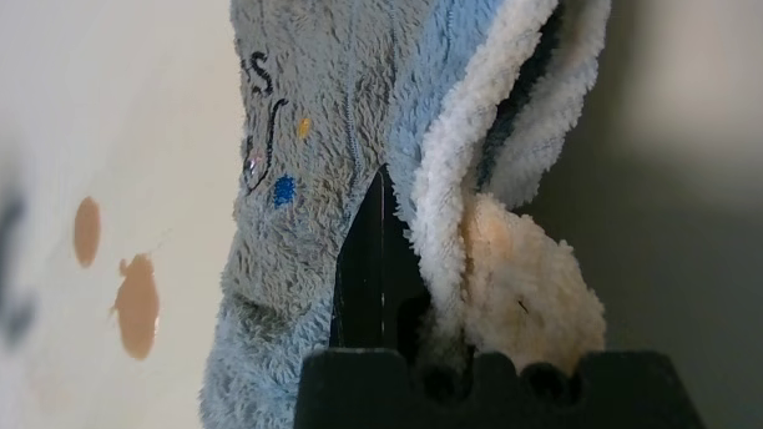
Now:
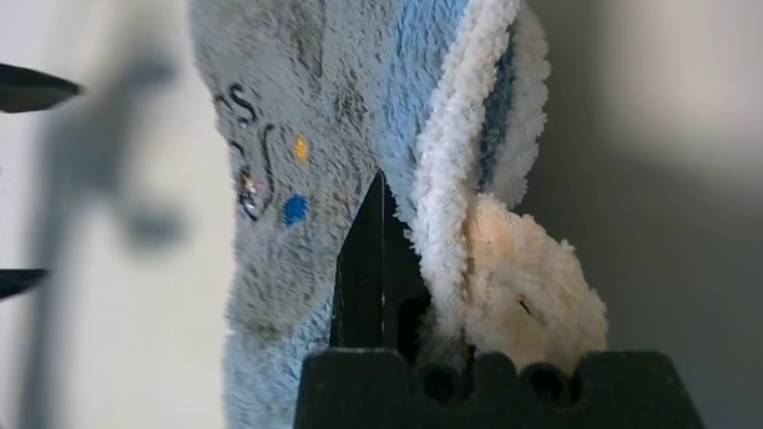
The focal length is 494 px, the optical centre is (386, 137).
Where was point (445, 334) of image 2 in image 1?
moved
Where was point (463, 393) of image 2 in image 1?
on the gripper
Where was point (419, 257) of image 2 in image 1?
moved
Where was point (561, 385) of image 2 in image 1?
on the gripper
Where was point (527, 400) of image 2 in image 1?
on the gripper
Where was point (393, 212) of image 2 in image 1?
on the gripper
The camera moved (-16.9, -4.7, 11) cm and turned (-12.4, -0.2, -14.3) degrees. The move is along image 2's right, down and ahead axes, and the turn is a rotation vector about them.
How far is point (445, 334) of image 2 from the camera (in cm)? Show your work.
In image 1: it moved, so can't triangulate
Depth by eye ≈ 8.2 cm
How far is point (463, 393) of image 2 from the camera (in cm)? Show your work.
In image 1: it moves with the camera, so can't triangulate
Depth by eye ≈ 6.3 cm
